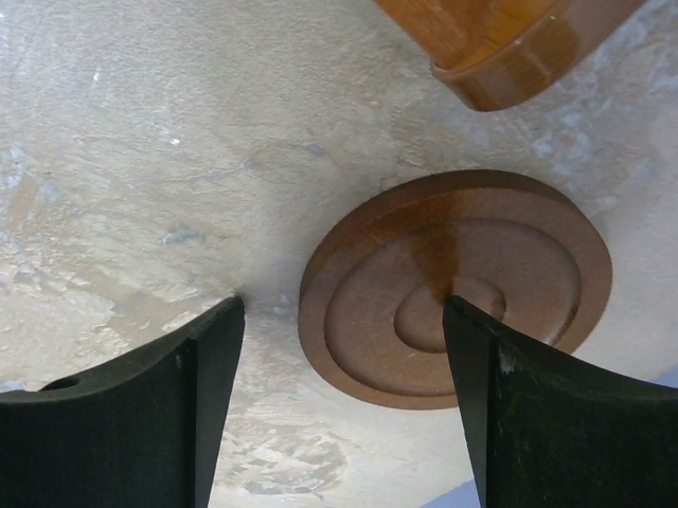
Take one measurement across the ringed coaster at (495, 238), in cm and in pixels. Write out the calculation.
Physical size ≈ 10.3 cm
Edges: (304, 352), (588, 221)
Size in pixels = √((588 - 304)² + (352 - 221)²) = 313 px
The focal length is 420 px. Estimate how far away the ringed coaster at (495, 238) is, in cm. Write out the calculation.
Depth = focal length × physical size / size in pixels = 420 × 10.3 / 313 = 13.8 cm
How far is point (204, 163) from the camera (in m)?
0.12
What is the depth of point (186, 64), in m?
0.10
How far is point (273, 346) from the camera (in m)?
0.17
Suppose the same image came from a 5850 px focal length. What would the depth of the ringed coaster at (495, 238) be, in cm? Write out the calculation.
Depth = focal length × physical size / size in pixels = 5850 × 10.3 / 313 = 192.5 cm
